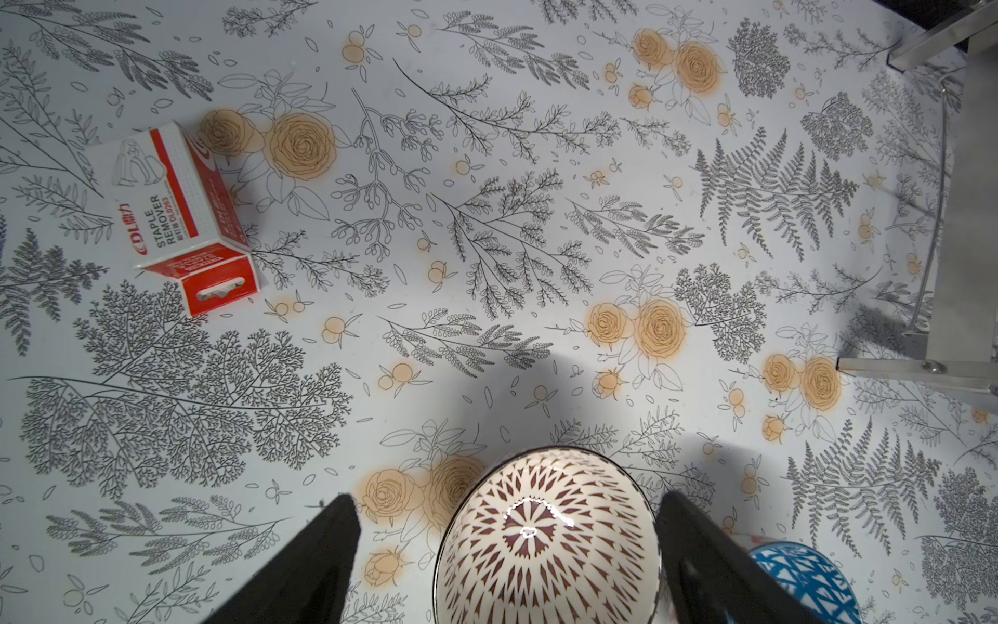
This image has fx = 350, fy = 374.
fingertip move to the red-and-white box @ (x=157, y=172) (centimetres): left: 16.9, up: 6.7 and forward: 11.8
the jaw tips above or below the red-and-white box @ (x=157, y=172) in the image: below
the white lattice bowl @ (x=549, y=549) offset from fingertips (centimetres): right: 2.7, down: 12.9 and forward: 6.6
